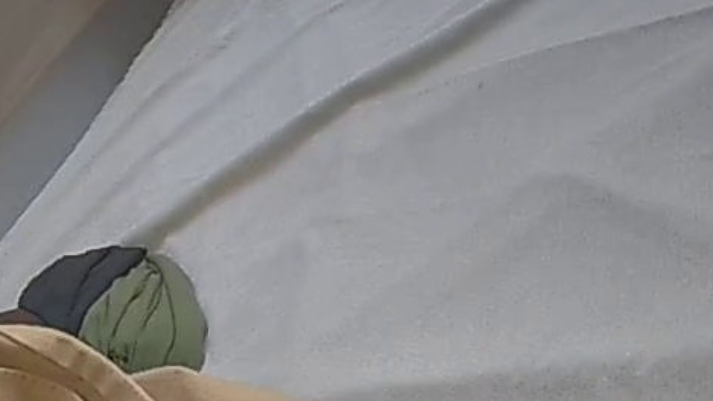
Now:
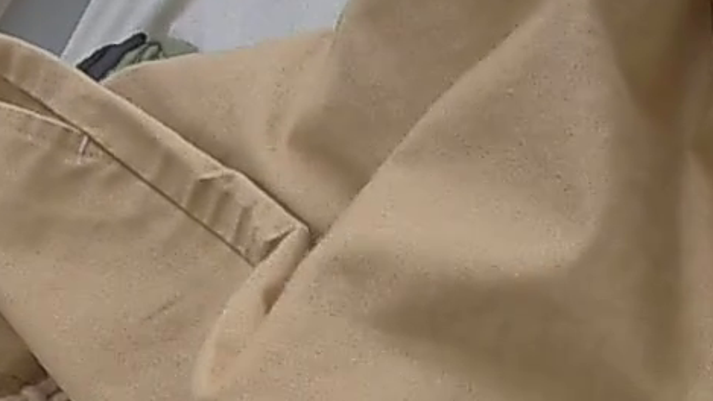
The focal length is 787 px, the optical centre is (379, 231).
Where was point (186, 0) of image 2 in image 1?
[184, 221]
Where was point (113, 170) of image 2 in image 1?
out of view
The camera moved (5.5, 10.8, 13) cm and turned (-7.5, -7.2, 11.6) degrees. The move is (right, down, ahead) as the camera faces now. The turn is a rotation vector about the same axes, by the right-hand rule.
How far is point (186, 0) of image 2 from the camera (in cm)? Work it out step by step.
Match in image 1: (184, 221)
Lens distortion: too large to triangulate
Estimated depth ≈ 60.0 cm
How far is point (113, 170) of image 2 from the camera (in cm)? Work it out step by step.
Match in image 1: out of view, so can't triangulate
Estimated depth ≈ 23.4 cm
